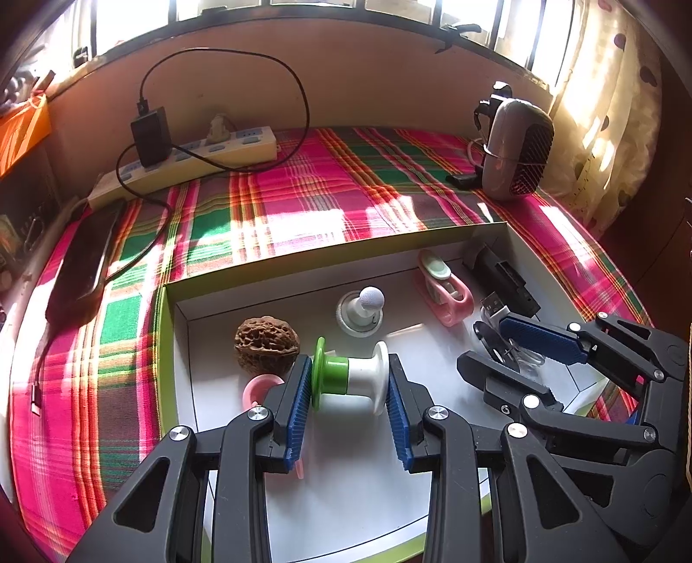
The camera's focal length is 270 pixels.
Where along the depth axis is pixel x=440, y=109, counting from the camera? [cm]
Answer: 39.7 cm
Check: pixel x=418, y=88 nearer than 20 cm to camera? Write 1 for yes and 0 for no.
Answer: 0
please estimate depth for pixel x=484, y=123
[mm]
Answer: 263 mm
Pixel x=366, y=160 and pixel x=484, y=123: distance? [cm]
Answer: 17.2 cm
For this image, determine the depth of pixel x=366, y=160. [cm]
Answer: 30.0 cm
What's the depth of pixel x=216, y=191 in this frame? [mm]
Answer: 234 mm
